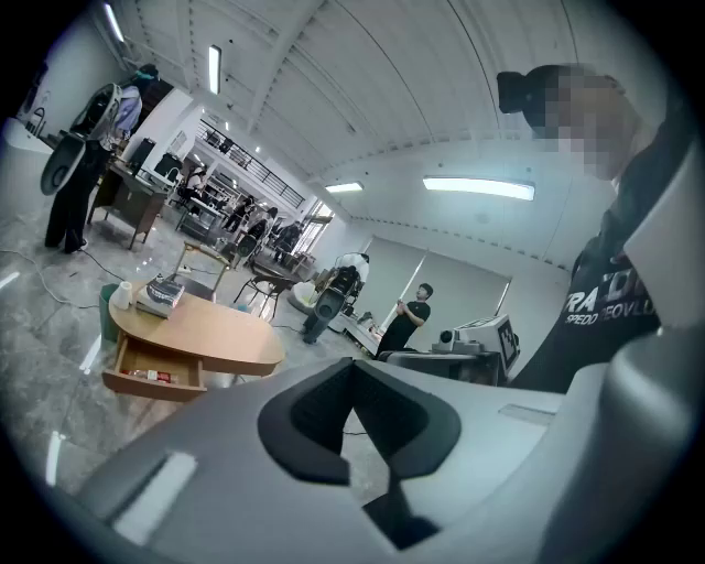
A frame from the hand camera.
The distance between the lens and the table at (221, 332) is 2.5 feet.
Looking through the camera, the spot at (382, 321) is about 11.5 feet away.
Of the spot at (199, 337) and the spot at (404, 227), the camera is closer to the spot at (199, 337).
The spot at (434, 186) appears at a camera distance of 5.5 feet.
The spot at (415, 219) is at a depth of 10.9 feet.
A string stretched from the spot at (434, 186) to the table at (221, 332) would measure 7.8 feet.
